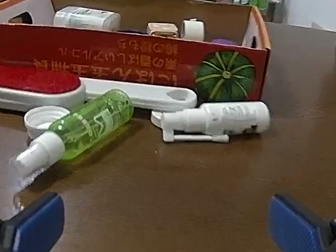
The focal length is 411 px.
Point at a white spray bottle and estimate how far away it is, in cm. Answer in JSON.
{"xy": [217, 121], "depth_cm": 34.1}
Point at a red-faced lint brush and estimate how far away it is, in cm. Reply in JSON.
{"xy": [24, 86], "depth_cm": 35.5}
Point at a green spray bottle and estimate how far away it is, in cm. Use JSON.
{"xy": [85, 127], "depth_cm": 30.4}
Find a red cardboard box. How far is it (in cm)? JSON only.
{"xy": [113, 58], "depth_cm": 39.2}
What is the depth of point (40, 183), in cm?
27.5
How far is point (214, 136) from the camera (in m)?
0.346
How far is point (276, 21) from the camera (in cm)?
216.6
